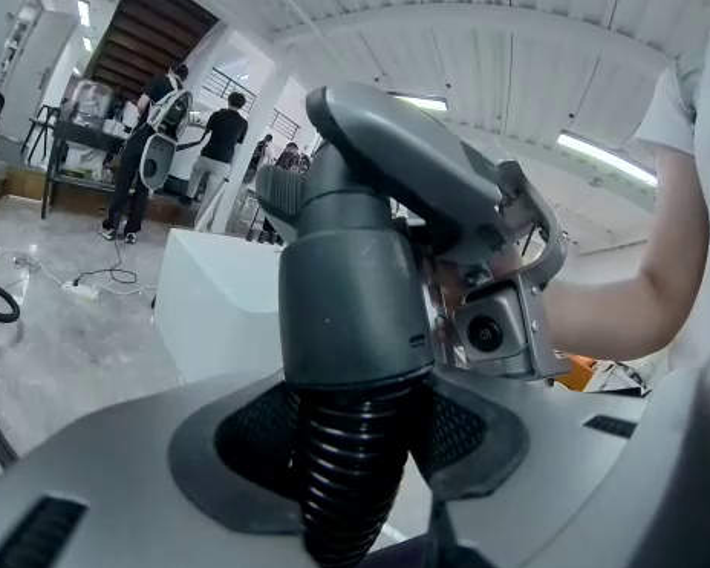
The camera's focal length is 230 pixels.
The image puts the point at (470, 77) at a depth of one hundred seventy-three centimetres.
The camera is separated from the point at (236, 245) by one hundred twenty-three centimetres.
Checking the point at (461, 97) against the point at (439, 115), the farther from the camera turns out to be the point at (439, 115).
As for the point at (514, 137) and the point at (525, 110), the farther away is the point at (514, 137).
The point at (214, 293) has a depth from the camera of seventy-eight centimetres.
